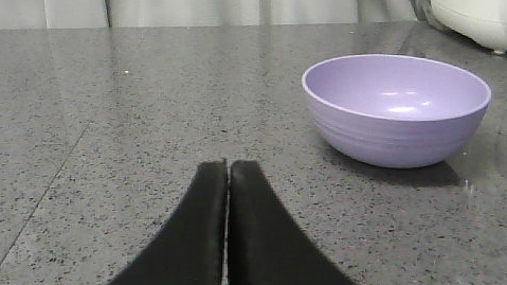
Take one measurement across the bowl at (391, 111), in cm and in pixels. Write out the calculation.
Physical size ≈ 11.7 cm
Edge pixels: (308, 107), (483, 116)
Size in pixels = sqrt((483 - 308)^2 + (116 - 107)^2) = 175 px
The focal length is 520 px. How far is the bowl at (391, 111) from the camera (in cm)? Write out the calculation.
Depth = focal length * physical size / size in pixels = 520 * 11.7 / 175 = 34.8 cm
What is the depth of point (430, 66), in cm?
44.4
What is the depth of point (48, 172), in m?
0.39
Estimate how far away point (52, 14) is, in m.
0.79
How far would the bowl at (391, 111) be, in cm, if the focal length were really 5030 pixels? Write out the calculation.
Depth = focal length * physical size / size in pixels = 5030 * 11.7 / 175 = 336.3 cm
